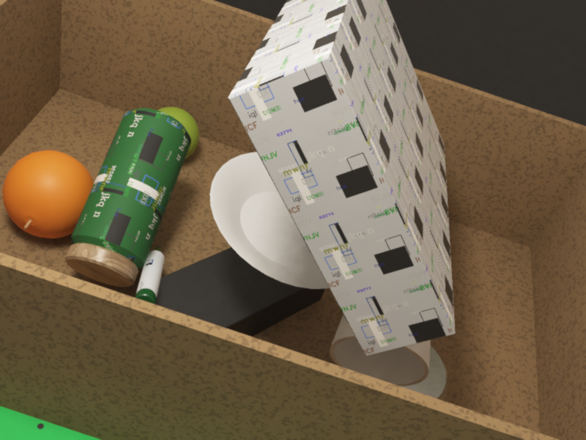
Input: What is the depth value of the marker at 151,276?
Output: 24 in
Input: In this picture, how far from the camera is the box at 356,164?
Output: 16 in
Input: Tell me the distance from the viewpoint to the jar at 129,197.
Output: 24 in
Input: Could you tell me how far apart the box at 356,164 and the marker at 151,276 really are?
Output: 11 in
Input: Let me check the distance from the jar at 129,197 to the spot at 41,239.
Output: 5 in
Input: Looking at this photo, what's the depth of the spot at 116,354?
Output: 19 in
Input: Estimate the distance from the camera to the spot at 218,61.
Output: 30 in
